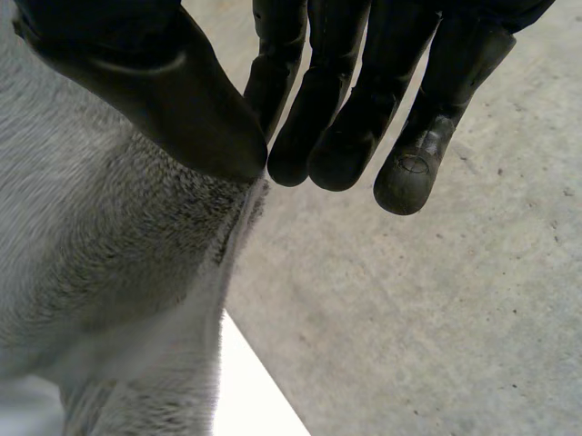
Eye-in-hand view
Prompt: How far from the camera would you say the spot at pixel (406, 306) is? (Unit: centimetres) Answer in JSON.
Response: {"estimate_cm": 67.7}

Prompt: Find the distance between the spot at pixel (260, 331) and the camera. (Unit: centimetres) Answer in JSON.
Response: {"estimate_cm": 76.3}

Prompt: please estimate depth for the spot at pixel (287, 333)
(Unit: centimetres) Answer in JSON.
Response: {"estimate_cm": 74.6}

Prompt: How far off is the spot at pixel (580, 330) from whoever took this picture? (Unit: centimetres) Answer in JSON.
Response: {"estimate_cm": 59.5}

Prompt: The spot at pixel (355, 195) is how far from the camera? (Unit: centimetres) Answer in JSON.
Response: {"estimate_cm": 69.9}

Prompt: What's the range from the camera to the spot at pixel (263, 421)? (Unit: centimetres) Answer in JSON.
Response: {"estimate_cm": 65.7}

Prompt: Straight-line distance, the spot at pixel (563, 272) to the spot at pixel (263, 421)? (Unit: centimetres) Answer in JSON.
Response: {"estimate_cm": 58.9}

